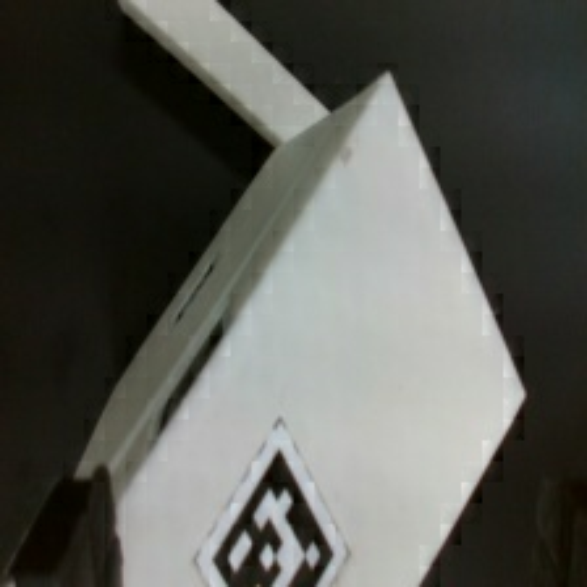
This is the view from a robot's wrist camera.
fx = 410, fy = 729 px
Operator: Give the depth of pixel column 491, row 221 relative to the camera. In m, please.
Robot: 0.284 meters or so.
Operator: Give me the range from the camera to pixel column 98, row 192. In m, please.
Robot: 0.231 meters.
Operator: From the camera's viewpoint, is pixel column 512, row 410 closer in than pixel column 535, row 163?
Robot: yes
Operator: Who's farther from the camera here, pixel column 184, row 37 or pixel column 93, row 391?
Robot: Pixel column 93, row 391 is deeper.
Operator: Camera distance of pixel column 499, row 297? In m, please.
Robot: 0.291 meters from the camera.
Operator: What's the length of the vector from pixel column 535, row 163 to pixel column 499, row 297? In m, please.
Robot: Somewhere around 0.058 meters.
